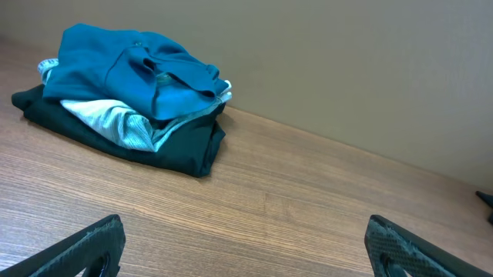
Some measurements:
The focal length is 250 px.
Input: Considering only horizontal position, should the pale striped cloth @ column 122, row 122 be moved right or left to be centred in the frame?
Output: Right
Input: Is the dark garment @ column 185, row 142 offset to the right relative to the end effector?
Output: No
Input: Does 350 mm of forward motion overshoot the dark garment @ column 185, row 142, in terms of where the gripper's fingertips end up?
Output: Yes
